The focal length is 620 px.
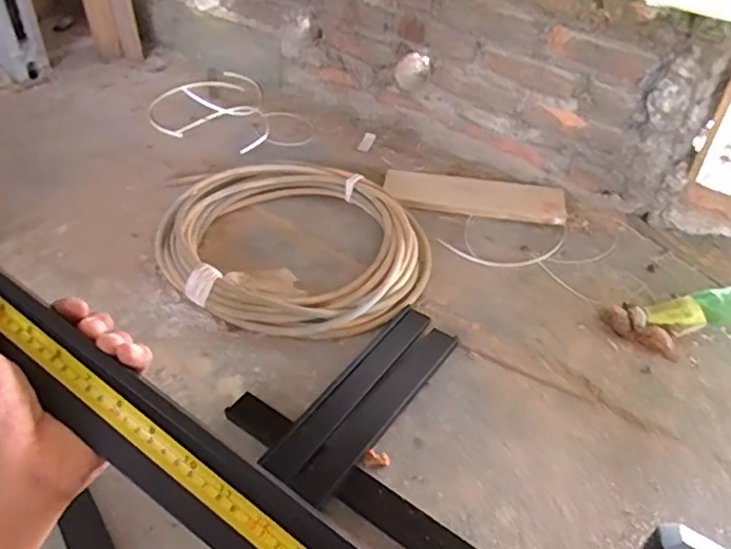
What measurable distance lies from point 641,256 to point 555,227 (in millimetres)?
159

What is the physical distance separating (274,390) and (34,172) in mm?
712

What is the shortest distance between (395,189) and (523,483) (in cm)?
62.6

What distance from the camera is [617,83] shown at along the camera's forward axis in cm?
108.9

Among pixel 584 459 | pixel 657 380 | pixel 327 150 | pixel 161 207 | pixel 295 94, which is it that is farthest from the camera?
pixel 295 94

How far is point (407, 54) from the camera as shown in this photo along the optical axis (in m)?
1.29

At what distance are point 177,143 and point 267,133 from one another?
18.9 cm

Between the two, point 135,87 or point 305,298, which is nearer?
point 305,298

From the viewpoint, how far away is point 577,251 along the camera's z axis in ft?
3.70

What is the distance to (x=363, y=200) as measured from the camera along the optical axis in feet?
3.82

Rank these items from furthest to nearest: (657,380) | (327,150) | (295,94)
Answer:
(295,94) > (327,150) > (657,380)

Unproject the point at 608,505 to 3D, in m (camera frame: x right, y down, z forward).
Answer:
(0.302, 0.287, 0.779)

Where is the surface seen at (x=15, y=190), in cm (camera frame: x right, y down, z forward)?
(-66.3, -15.9, 116.6)

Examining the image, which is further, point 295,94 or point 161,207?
point 295,94

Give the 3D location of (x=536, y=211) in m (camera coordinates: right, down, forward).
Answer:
(0.323, -0.119, 1.182)

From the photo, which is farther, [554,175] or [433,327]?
[554,175]

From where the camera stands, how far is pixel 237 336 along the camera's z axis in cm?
94.0

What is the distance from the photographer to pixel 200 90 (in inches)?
56.93

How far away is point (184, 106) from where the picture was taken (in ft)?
4.57

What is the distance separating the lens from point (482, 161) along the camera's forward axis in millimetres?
1308

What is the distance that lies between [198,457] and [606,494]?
62.6 cm

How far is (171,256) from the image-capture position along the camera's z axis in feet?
3.45

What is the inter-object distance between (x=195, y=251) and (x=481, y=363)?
511 mm
